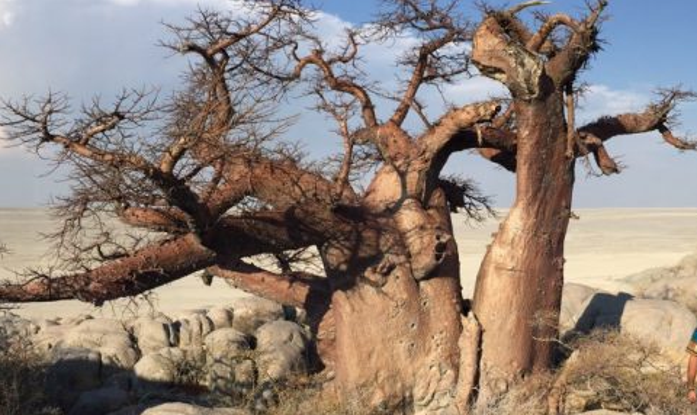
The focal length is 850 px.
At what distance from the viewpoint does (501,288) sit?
9.70 meters

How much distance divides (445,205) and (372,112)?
142cm

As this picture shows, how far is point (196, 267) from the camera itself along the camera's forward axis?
9.18 m

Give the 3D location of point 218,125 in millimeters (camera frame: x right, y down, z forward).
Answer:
(-1310, -833, 8704)

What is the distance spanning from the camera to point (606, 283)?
959 inches

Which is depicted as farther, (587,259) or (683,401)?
(587,259)

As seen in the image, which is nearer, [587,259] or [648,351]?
[648,351]

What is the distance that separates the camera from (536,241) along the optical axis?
376 inches

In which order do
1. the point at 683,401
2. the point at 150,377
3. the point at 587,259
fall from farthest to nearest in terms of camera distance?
the point at 587,259
the point at 150,377
the point at 683,401

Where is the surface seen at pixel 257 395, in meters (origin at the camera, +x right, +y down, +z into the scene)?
(-1.11, 2.32, 10.62)

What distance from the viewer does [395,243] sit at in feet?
31.8

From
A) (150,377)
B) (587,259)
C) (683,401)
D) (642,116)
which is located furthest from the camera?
(587,259)

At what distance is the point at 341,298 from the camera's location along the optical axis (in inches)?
395

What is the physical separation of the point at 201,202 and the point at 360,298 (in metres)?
2.44

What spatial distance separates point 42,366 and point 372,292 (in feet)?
14.2

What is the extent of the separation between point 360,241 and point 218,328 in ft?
17.3

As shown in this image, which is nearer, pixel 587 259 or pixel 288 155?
pixel 288 155

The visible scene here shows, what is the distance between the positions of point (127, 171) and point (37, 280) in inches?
70.3

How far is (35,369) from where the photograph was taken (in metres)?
10.2

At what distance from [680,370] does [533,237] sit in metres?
2.19

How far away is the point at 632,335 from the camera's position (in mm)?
10741

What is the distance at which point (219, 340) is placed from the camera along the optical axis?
1289 cm

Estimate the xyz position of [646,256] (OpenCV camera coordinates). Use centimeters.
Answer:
(1409, 229, 3968)
